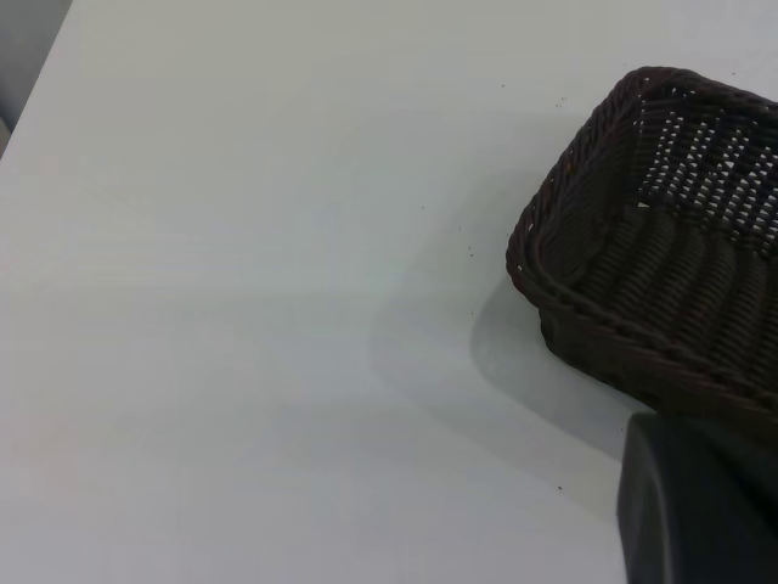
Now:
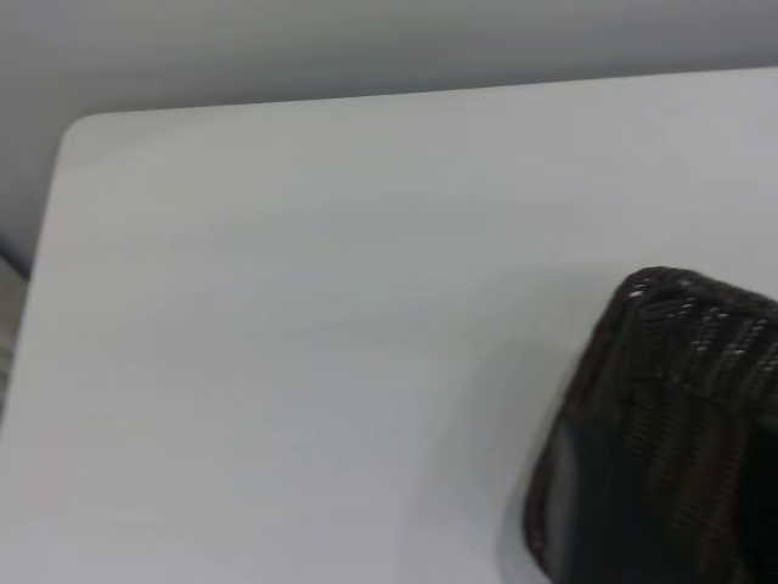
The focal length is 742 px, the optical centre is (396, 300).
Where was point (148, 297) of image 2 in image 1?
[152, 99]
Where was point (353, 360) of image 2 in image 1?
[348, 170]
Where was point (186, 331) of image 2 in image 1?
[186, 130]
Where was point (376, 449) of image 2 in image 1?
[362, 243]
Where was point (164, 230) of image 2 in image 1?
[175, 47]
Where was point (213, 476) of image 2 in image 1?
[199, 250]
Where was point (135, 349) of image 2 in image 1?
[134, 139]
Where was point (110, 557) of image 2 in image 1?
[86, 306]
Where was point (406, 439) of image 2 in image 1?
[393, 238]
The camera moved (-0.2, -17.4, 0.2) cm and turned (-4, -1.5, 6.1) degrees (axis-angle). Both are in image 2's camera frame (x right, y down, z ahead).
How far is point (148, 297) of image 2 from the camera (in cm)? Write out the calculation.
Same point in image 1: (152, 99)
Lens distortion: small
Without the rotation = (152, 99) rotated by (4, 1.5, -6.1) degrees = (146, 71)
Parallax in y = 71 - 297 = -226 px
Pixels from centre = 71 - 300 = -229 px
Depth = (focal length · move down - pixels from centre · move ahead) / parallax = (742 · (-17.4) - (-229) · 0.2) / (-226) = (-12910.8 - (-45.8)) / (-226) = -12865 / (-226) = 56.9 cm
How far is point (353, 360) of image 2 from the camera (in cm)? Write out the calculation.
Same point in image 1: (348, 170)
Lens distortion: small
Without the rotation = (348, 170) rotated by (4, 1.5, -6.1) degrees = (350, 121)
Parallax in y = 121 - 360 = -239 px
Pixels from centre = 121 - 300 = -179 px
Depth = (focal length · move down - pixels from centre · move ahead) / parallax = (742 · (-17.4) - (-179) · 0.2) / (-239) = (-12910.8 - (-35.8)) / (-239) = -12875 / (-239) = 53.9 cm
